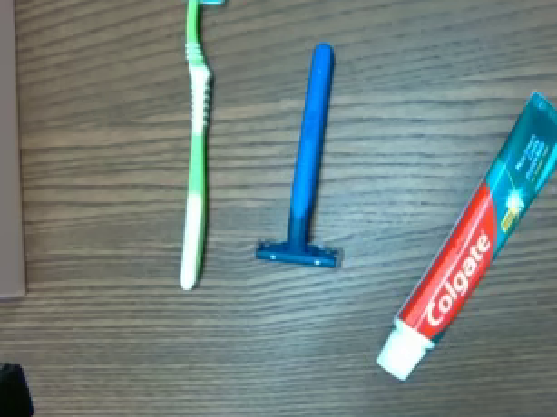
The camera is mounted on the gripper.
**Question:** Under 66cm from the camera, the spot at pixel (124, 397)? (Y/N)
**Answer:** Y

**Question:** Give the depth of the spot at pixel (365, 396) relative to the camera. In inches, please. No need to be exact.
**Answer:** Roughly 11in from the viewpoint.

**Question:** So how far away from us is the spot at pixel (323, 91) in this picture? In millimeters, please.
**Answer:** Maybe 297mm.

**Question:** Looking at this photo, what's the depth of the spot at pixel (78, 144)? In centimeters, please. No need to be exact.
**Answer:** It's 33cm away.

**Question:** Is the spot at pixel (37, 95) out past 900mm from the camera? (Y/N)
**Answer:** N

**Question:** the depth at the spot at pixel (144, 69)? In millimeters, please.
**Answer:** 331mm.

